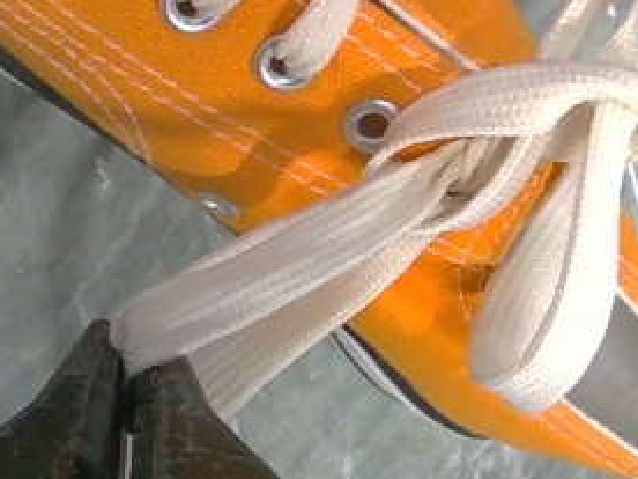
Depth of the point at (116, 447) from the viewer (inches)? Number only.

4.2

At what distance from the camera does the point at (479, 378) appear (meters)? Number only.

0.154

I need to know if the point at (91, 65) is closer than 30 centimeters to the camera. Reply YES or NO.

YES

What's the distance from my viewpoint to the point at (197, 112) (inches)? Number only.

5.7

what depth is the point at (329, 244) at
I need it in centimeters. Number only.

13.5

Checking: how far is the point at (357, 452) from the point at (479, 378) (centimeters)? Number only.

11.0

